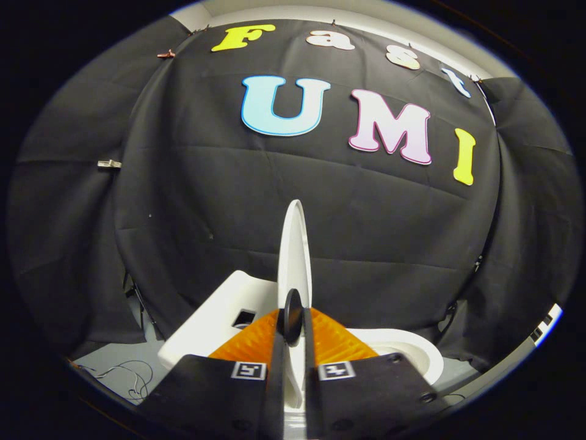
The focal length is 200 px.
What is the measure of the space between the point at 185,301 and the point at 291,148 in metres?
0.84

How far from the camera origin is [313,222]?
2.177 ft

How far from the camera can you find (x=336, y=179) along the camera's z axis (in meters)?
0.64

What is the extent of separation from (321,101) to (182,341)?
0.82m

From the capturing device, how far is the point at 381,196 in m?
0.65

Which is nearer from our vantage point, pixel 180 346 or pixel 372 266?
pixel 180 346

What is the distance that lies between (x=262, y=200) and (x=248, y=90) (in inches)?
19.27

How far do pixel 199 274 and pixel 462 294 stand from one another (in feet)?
4.40

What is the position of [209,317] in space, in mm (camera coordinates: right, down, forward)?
(-138, 178, 267)

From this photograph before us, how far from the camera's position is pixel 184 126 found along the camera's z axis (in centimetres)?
59.6

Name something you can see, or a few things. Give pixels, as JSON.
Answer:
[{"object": "grey floor", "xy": [110, 360]}, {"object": "white toilet lid", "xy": [293, 251]}]

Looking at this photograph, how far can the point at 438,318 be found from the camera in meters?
0.77

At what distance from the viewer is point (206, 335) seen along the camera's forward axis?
0.726 feet

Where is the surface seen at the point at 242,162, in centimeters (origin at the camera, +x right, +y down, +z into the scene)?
(-16.8, -21.8, 62.7)

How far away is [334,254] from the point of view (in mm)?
685

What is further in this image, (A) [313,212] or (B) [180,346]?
(A) [313,212]

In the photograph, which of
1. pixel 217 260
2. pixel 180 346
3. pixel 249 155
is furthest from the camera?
pixel 217 260

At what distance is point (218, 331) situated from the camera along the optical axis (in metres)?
0.24
